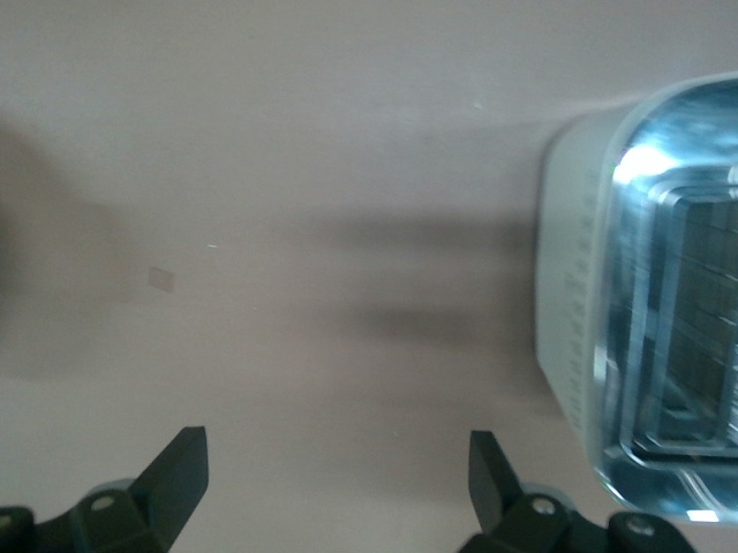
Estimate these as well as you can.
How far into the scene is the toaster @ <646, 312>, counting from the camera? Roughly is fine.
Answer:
24 cm
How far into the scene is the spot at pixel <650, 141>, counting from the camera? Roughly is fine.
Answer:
22 cm
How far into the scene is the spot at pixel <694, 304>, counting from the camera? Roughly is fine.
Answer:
24 cm
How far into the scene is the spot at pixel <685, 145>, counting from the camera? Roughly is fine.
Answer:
22 cm
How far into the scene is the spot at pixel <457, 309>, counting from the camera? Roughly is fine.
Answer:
44 cm
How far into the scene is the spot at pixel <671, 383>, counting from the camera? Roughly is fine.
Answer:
25 cm
